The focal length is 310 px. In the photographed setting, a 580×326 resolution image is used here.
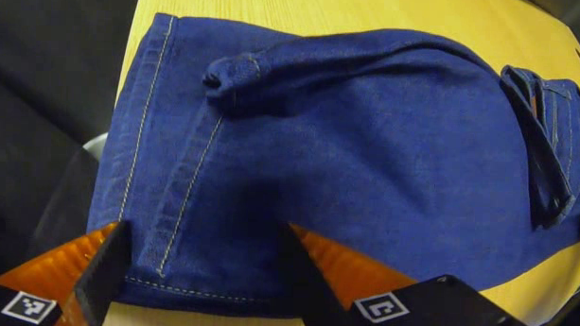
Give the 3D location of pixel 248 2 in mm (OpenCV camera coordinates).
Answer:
(-30, -161, 232)

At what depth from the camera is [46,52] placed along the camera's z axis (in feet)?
1.11

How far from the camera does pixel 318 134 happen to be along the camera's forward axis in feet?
0.63

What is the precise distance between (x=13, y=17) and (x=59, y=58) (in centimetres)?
12.8

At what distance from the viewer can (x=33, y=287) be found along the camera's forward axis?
67 millimetres

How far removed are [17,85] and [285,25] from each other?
1.541ft

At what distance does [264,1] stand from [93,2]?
28.5cm

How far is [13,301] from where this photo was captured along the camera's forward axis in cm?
5.3

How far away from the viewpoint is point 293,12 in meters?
0.24

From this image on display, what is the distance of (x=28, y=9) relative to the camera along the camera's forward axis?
0.819 ft

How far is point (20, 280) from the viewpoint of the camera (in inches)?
2.66

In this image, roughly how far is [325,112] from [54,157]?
585mm

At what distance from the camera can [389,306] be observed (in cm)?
8.3

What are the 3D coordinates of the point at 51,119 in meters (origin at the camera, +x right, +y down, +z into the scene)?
(-0.473, -0.084, 0.464)

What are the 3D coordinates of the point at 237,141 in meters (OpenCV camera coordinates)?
(-0.031, -0.014, 0.174)

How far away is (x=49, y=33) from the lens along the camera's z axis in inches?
12.22
